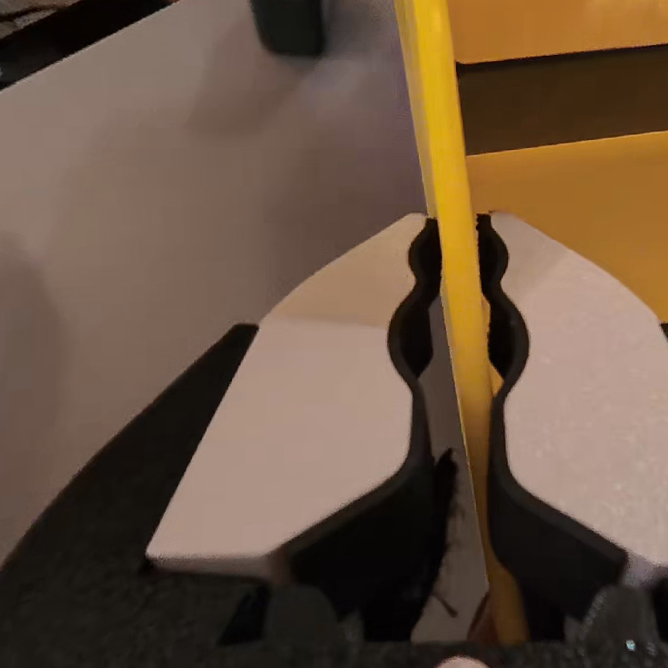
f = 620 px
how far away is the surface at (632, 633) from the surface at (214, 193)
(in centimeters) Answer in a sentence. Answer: The vector from the surface at (214, 193) to the surface at (632, 633) has a length of 39.3 cm.
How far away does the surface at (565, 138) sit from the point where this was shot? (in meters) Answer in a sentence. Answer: The depth of the surface at (565, 138) is 0.174 m.
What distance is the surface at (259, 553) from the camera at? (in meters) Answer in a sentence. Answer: The surface at (259, 553) appears at a camera distance of 0.069 m.
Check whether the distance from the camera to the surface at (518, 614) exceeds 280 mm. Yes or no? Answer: no
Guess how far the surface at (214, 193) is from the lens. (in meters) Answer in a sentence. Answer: In camera coordinates, the surface at (214, 193) has a depth of 0.417 m.
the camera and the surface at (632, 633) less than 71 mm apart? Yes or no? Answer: yes
